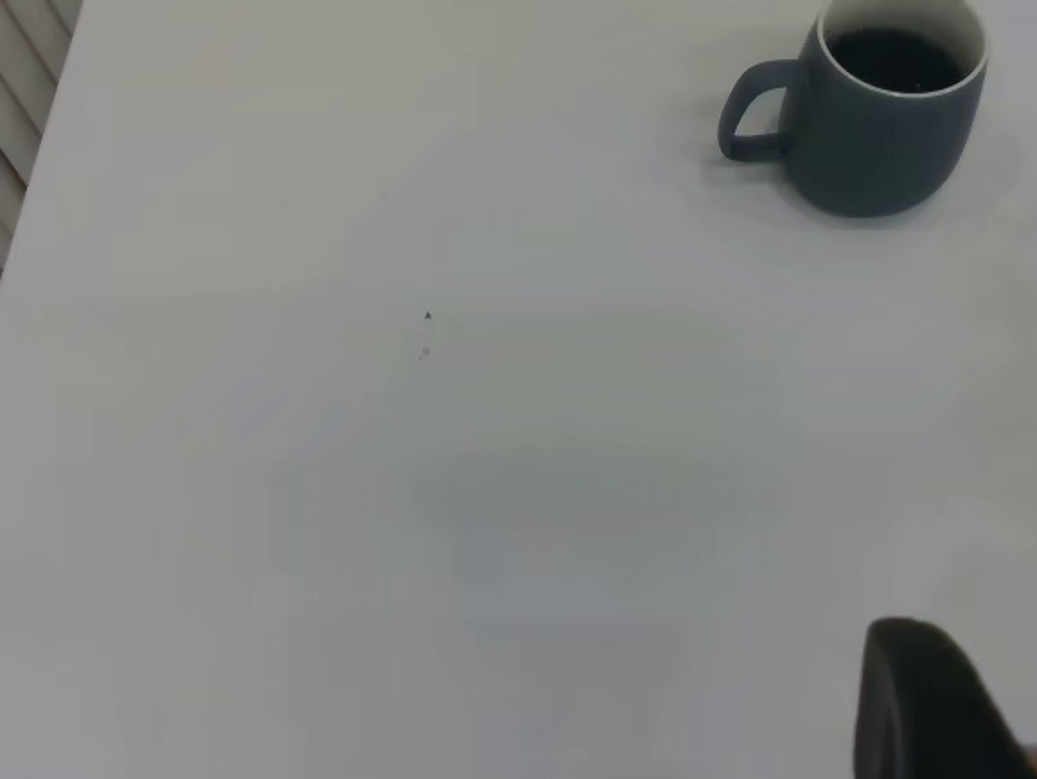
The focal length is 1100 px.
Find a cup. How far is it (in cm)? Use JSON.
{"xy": [890, 117], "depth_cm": 50.4}
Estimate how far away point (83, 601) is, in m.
0.482
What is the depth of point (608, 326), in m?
0.545
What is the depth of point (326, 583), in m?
0.486
